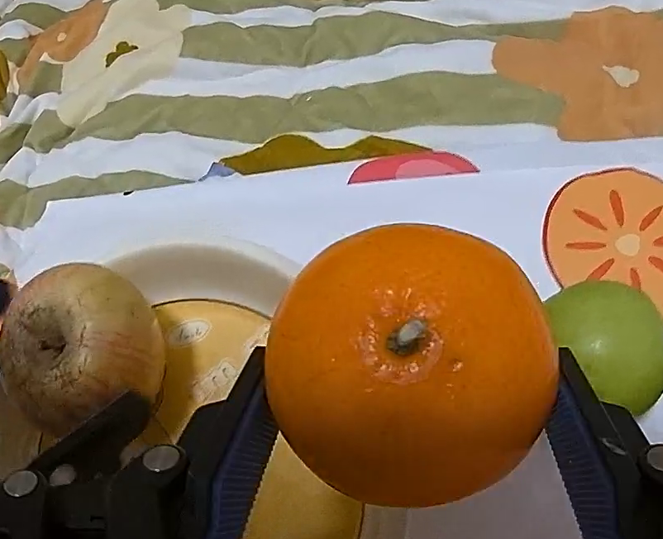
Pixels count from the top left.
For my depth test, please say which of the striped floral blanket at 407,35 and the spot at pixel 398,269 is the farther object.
striped floral blanket at 407,35
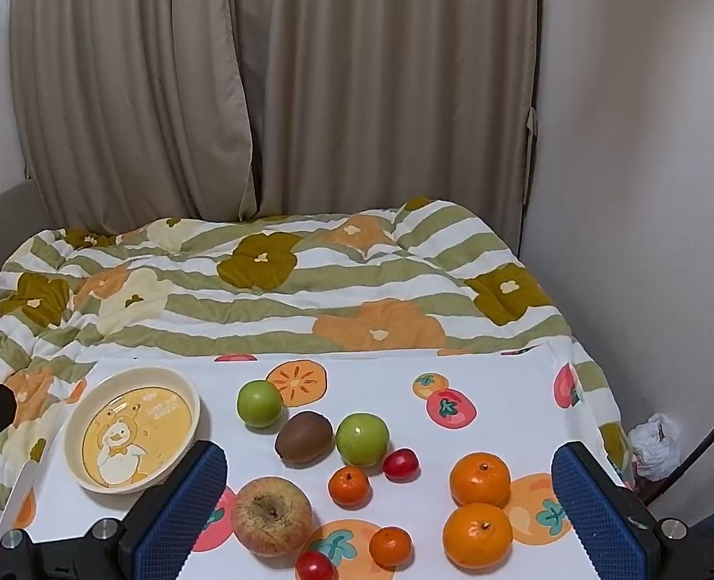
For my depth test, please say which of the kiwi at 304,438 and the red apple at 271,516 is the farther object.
kiwi
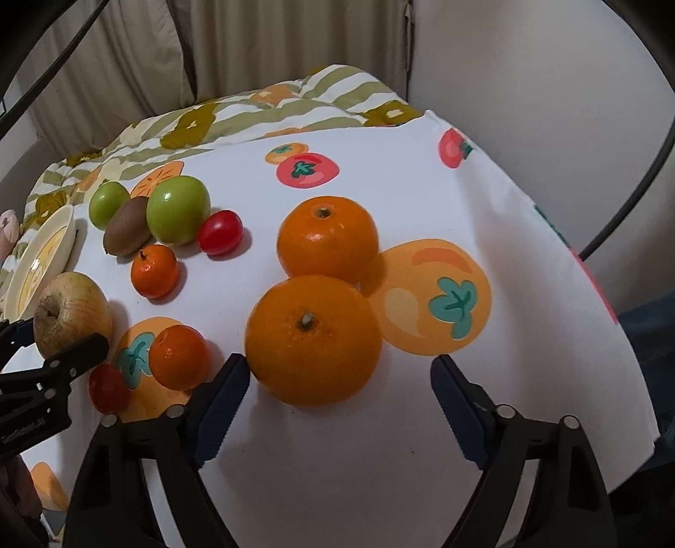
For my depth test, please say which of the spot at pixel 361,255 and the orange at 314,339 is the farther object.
spot at pixel 361,255
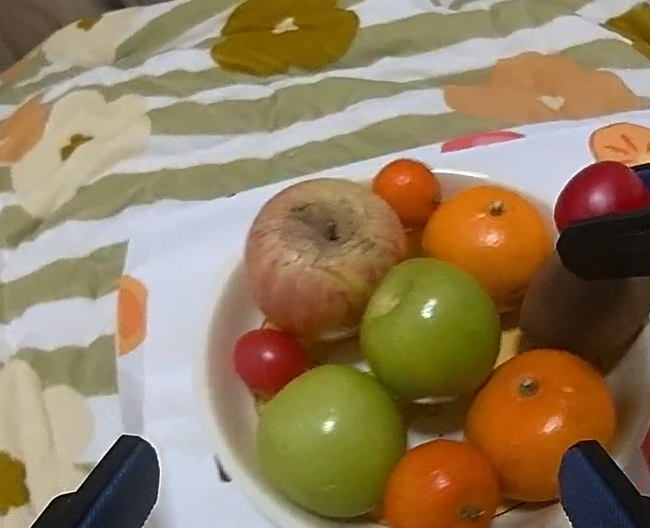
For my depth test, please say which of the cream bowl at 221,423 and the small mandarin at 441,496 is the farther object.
cream bowl
